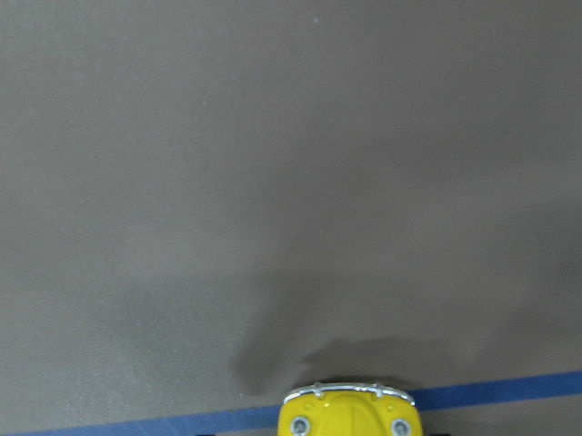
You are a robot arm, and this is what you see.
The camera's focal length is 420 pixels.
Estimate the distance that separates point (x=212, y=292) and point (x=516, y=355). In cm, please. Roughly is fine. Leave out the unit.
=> 11
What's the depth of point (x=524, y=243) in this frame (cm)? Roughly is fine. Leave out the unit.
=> 13
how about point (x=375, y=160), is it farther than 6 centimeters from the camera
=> Yes.
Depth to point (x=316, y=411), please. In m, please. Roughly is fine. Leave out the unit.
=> 0.13
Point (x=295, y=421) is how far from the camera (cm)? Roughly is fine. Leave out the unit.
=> 13
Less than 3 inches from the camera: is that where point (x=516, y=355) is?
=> No.
